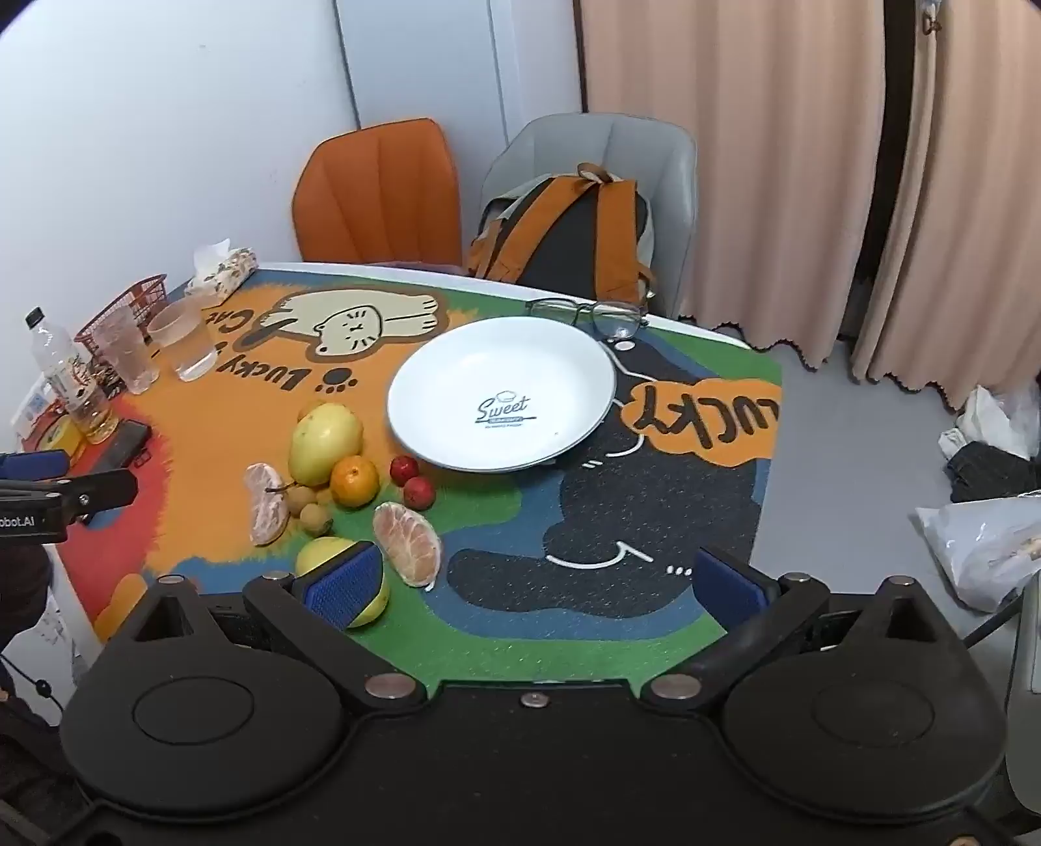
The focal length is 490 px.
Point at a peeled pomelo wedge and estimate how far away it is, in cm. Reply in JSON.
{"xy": [406, 539], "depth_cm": 34.6}
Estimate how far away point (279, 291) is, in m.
0.723
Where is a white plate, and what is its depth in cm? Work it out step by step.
Pixel: (496, 395)
Edges: (387, 400), (614, 388)
Size in pixels = sqrt((614 - 387)^2 + (400 - 388)^2) = 227 px
Physical size: about 20.3 cm
Depth = focal length * physical size / size in pixels = 490 * 20.3 / 227 = 43.8 cm
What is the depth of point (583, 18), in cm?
106.6
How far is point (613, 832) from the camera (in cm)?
3.3
